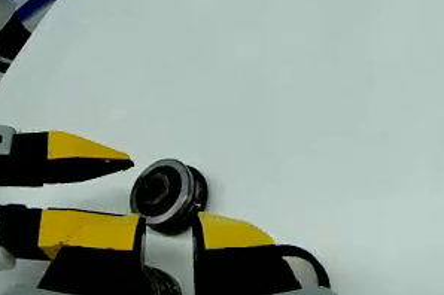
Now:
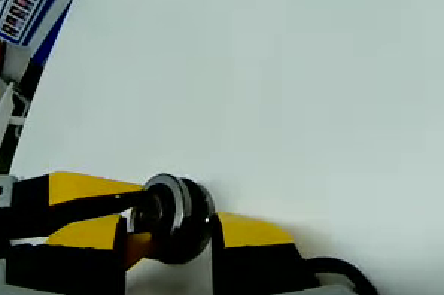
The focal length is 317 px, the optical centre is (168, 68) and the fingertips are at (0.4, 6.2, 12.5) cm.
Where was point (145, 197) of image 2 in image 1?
[151, 175]
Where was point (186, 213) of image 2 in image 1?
[189, 196]
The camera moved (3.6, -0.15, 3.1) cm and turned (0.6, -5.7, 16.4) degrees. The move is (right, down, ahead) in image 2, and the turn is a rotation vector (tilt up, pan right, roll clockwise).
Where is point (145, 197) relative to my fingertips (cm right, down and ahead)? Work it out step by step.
Match in image 1: (151, 175)
Lens distortion: small
Without the rotation = (151, 175) rotated by (-0.6, 5.7, -16.4) degrees = (214, 175)
Parallax in x = 214 - 145 = 69 px
Pixels from centre = 214 - 168 = 46 px
Depth = (focal length * move right - pixels from centre * move ahead) / parallax = (317 * 3.6 - 46 * 3.1) / 69 = (1141.2 - 142.6) / 69 = 998.6 / 69 = 14.5 cm
Right of the camera: about -1.1 cm
Down from the camera: about 6.3 cm
From the fingertips = (right, down, depth) - fingertips = (-1.1, 6.3, 14.5) - (0.4, 6.2, 12.5) = (-1.5, 0.1, 2.0) cm
Between the fingers? no
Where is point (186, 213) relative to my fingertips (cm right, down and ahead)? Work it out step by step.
Match in image 1: (189, 196)
Lens distortion: large, but it has little effect on this depth
Without the rotation = (189, 196) rotated by (-0.6, 5.7, -16.4) degrees = (257, 186)
Parallax in x = 257 - 186 = 71 px
Pixels from centre = 257 - 168 = 89 px
Depth = (focal length * move right - pixels from centre * move ahead) / parallax = (317 * 3.6 - 89 * 3.1) / 71 = (1141.2 - 275.9) / 71 = 865.3 / 71 = 12.2 cm
Right of the camera: about 0.8 cm
Down from the camera: about 6.1 cm
From the fingertips = (right, down, depth) - fingertips = (0.8, 6.1, 12.2) - (0.4, 6.2, 12.5) = (0.4, -0.1, -0.3) cm
Between the fingers? yes
